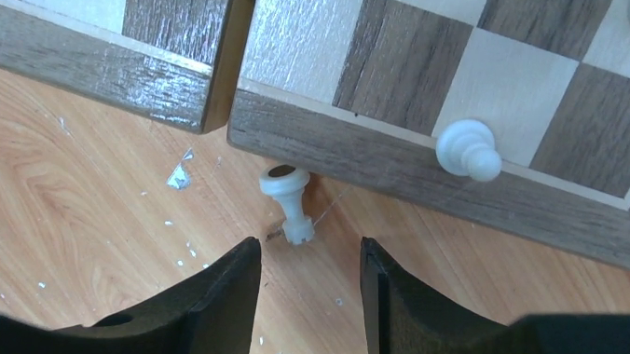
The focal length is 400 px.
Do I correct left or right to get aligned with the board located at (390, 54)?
Hmm, right.
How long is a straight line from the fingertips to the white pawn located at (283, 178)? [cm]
About 2.7 centimetres.
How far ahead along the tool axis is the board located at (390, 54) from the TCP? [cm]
1.7 centimetres ahead.
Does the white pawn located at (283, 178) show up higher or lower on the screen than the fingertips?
In the photo, the white pawn located at (283, 178) appears higher than the fingertips.
